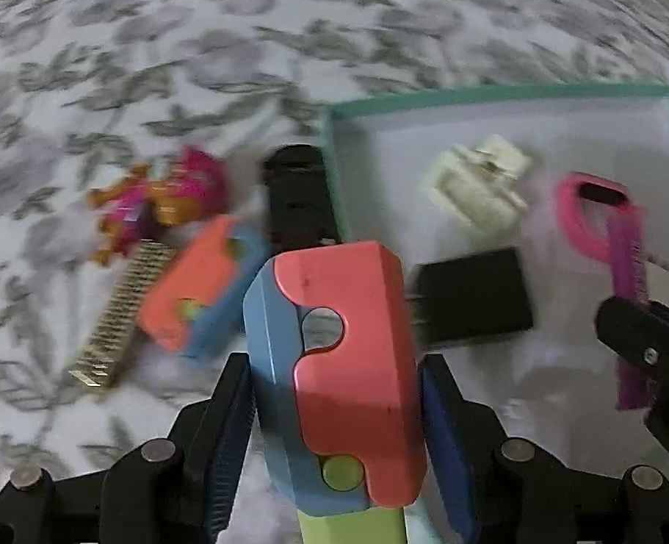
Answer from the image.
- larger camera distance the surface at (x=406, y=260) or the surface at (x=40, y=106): the surface at (x=40, y=106)
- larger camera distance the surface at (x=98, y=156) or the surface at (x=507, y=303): the surface at (x=98, y=156)
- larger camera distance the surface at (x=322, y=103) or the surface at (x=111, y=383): the surface at (x=322, y=103)
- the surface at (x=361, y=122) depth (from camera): 25.1 centimetres
